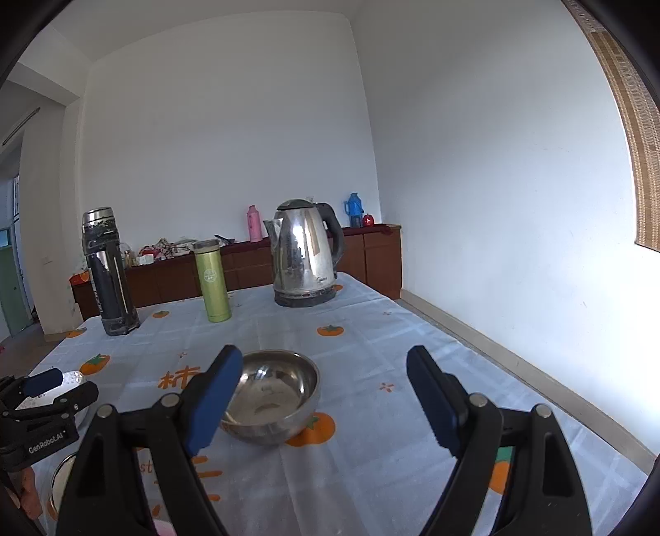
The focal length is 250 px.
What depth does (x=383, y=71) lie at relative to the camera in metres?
1.890

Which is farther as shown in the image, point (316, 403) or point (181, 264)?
point (181, 264)

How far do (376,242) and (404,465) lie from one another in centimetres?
237.8

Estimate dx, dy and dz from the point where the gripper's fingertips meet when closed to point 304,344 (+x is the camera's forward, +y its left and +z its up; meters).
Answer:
(0.294, 0.032, -0.069)

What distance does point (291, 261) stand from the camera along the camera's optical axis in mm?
592

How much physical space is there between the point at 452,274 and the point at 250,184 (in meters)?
2.077

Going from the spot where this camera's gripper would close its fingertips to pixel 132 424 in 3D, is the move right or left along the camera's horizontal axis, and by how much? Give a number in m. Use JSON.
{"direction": "left", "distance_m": 0.071}

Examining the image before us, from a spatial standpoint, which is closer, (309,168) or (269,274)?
(269,274)

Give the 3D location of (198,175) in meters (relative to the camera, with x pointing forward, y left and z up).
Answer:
(2.215, 1.280, 1.104)

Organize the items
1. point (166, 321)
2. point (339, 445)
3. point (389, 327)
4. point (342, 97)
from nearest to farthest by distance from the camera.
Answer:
point (339, 445), point (389, 327), point (166, 321), point (342, 97)

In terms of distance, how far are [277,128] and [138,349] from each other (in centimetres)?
257.4

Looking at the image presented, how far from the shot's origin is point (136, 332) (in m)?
0.507

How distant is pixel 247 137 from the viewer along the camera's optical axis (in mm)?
2236

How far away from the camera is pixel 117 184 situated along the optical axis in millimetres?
1966

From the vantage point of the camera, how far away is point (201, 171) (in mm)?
2213

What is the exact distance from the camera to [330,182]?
2.575 meters

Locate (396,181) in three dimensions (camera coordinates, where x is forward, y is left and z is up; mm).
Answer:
(2298, -737, 1007)

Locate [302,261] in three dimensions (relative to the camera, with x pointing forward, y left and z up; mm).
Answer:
(590, 45, 49)

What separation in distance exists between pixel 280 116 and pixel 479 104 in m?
1.970

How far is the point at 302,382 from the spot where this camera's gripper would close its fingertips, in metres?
0.145

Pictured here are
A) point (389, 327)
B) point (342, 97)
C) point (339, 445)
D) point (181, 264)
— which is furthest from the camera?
point (342, 97)

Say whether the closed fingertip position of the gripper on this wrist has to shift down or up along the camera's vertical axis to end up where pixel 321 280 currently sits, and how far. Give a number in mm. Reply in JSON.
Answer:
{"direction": "up", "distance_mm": 42}

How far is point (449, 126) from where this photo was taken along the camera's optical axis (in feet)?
4.633

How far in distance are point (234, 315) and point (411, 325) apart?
0.397m

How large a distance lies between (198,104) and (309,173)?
59.89 inches

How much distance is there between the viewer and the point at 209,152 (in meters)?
2.182
